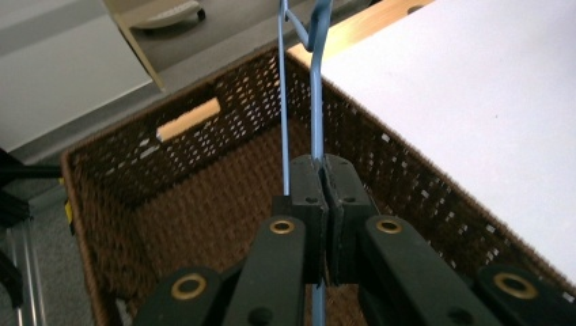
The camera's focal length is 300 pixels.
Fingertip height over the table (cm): 23.0
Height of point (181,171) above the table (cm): 1.8
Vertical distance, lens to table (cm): 32.9
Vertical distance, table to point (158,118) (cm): 10.8
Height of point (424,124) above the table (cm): 0.0
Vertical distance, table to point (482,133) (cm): 0.0
